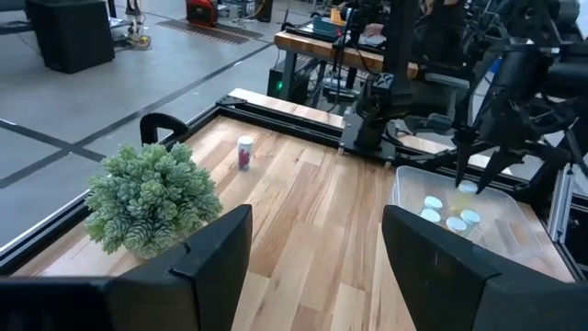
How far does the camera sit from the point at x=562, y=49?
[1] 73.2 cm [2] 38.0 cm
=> 2
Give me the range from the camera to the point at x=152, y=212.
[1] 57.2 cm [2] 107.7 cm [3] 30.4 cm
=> 3
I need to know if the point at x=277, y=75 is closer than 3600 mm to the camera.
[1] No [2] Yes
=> 2
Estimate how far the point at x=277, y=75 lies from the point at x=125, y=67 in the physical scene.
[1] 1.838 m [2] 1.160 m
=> 1
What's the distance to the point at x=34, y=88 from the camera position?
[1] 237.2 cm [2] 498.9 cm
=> 1
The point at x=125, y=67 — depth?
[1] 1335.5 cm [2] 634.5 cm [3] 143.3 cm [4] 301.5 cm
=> 4
